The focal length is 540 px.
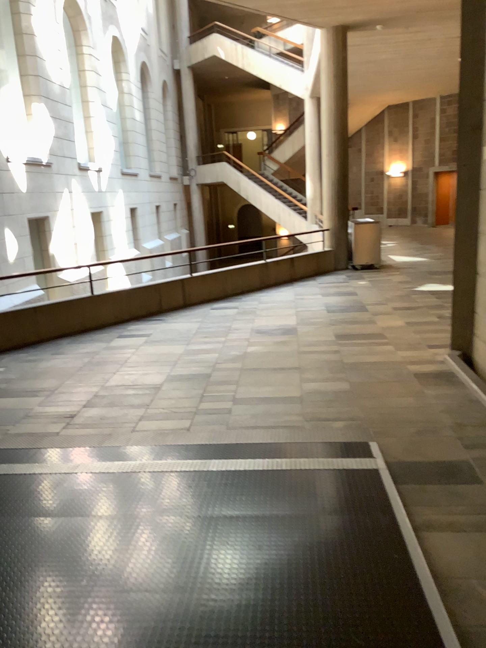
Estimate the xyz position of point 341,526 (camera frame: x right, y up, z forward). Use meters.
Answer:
(0.51, -1.07, 2.73)

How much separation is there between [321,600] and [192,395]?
285cm

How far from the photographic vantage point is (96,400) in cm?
488

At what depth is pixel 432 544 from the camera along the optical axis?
8.79ft

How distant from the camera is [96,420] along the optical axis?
4.42m

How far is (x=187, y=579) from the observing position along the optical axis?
2.38 metres

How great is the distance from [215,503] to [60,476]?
114cm

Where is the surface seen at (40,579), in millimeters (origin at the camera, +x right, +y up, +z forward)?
(-911, -1189, 2422)

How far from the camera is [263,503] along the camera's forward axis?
9.84 feet

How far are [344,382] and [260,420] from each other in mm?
1074

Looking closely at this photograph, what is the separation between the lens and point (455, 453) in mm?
3568

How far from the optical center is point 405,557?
246 cm

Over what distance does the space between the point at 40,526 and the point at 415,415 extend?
276 centimetres

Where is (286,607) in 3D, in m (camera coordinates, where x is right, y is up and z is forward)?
(0.18, -1.18, 2.18)

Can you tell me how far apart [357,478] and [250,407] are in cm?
145

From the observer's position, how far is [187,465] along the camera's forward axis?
3.54 m

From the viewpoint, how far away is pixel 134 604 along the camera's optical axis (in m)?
2.23
